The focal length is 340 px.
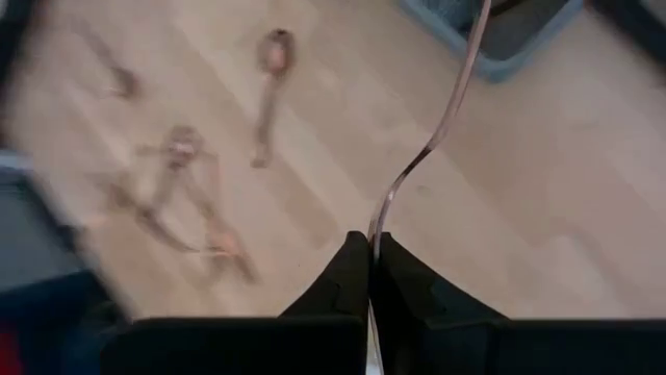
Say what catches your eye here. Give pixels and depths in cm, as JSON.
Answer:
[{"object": "basket", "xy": [500, 38], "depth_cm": 29.4}]

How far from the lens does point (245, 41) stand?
401 mm

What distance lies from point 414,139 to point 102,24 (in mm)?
492

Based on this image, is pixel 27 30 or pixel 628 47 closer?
pixel 628 47

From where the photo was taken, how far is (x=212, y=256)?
0.478 metres

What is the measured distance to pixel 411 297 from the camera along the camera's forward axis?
0.217ft

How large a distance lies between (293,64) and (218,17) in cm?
12.4

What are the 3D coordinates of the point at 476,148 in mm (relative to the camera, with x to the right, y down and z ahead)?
(133, -39, 319)

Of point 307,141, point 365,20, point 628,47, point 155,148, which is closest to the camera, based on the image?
point 628,47

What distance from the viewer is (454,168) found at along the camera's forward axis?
1.080 feet

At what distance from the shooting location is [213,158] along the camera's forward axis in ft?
1.473

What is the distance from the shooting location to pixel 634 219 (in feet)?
0.913

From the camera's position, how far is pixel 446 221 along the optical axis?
0.341 meters

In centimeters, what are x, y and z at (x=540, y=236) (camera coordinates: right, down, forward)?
(18.9, 4.4, 30.9)

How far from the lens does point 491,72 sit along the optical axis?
0.298 metres

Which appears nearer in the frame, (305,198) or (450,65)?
(450,65)

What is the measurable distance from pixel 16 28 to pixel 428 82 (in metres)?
0.663

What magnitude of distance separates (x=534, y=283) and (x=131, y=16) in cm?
60.0
